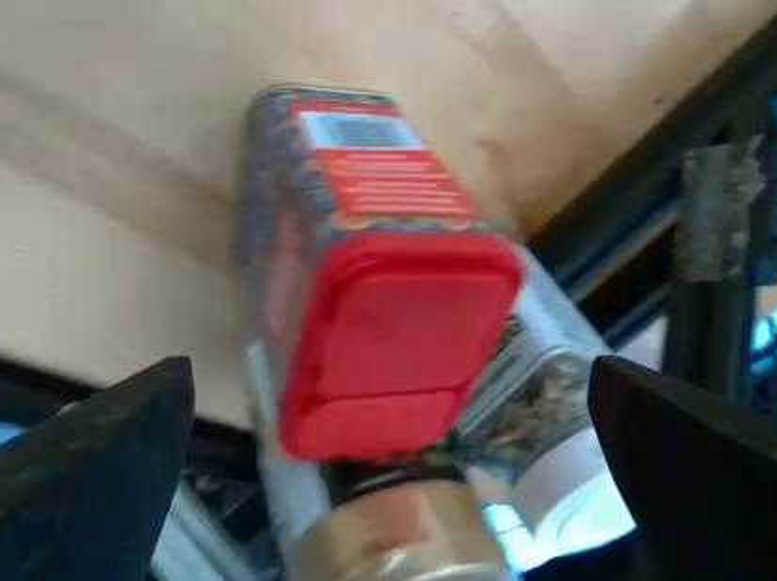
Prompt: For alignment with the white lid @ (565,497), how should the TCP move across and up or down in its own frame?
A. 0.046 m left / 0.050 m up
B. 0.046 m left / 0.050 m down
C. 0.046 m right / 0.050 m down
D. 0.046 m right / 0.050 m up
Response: C. 0.046 m right / 0.050 m down

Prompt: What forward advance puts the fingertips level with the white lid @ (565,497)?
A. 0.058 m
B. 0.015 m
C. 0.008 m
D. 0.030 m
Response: D. 0.030 m

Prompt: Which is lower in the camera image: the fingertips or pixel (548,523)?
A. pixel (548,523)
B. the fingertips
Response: A. pixel (548,523)

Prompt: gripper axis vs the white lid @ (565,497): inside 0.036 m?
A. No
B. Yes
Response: A. No

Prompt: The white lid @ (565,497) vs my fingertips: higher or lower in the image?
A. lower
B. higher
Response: A. lower

